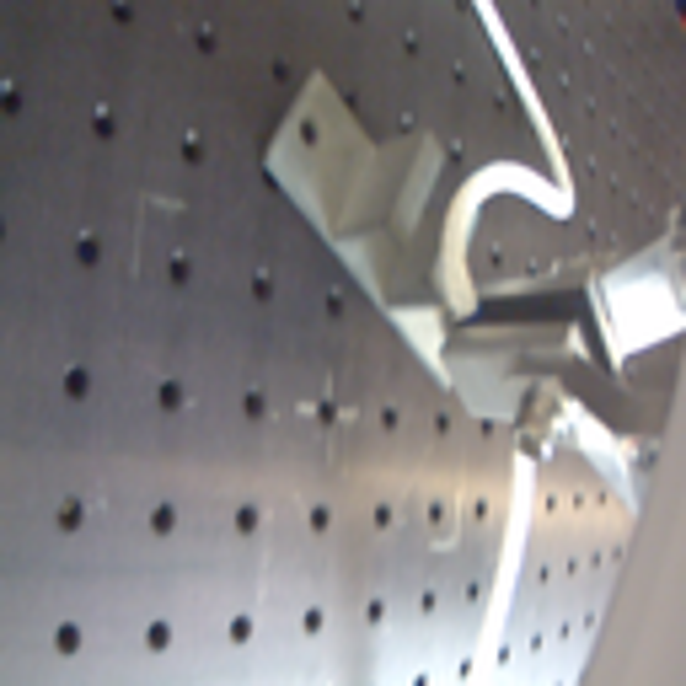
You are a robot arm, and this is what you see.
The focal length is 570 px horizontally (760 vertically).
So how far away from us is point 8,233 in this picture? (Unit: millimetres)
Somewhere near 116 mm.
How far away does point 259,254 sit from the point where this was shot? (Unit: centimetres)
Looks like 15.6 cm.
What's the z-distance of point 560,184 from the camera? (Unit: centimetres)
It's 24.0 cm away.
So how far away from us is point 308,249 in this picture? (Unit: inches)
Roughly 6.5 in from the viewpoint.
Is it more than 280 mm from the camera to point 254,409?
No
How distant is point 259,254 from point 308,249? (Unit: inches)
0.6 in
